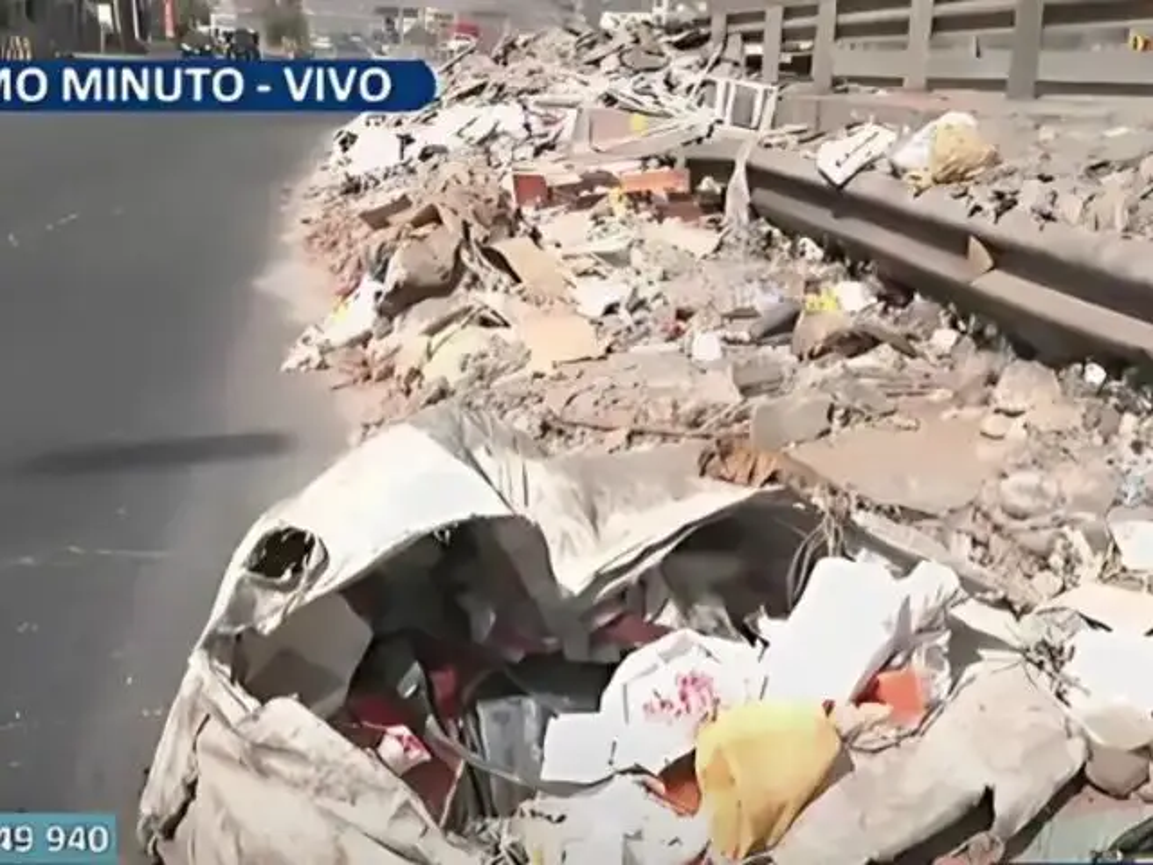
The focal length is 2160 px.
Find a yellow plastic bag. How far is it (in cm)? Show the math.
Position in the image: (762, 772)
Edges: (714, 846), (808, 705)
Span in the image = √((808 − 714)² + (846 − 705)²) = 169 px
True span ≈ 27.0 cm
Depth = focal length × true span ÷ span in the image = 2160 × 27.0 ÷ 169 = 345.1 cm
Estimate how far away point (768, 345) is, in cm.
427.4
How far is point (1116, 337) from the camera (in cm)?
425.8
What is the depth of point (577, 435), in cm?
401.2
